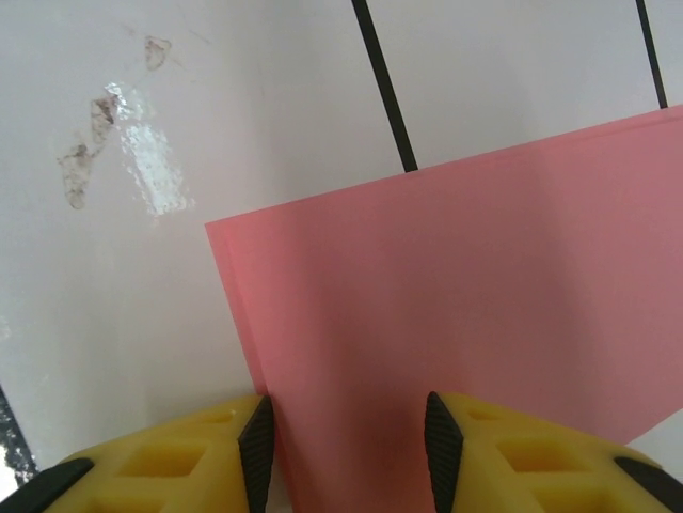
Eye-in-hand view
From the jaws, how far left or right is the pink paper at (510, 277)? 46 mm right
Please estimate how far the pink paper lies ahead of the gripper tips along its pointing axis. 36 mm
To point directly at the pink paper, which way does the arm need to shift in the wrist camera view, upward or downward? up
